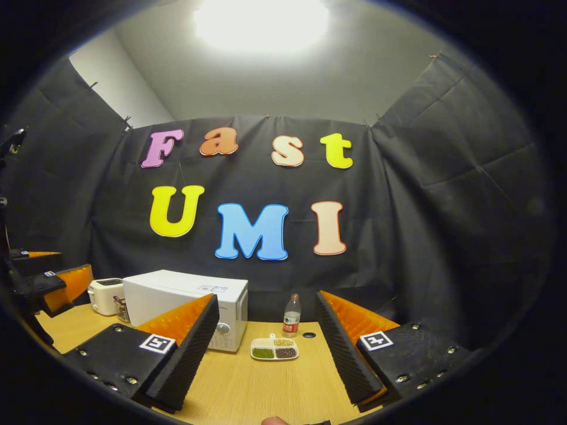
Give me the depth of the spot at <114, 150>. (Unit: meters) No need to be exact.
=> 0.88m from the camera.
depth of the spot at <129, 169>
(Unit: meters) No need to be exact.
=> About 0.88m from the camera.
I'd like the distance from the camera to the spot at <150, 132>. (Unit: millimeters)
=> About 969mm from the camera.
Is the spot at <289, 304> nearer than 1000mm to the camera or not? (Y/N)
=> Y.
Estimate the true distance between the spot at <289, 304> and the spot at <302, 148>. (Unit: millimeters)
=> About 899mm.
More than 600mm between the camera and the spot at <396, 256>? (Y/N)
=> Y.
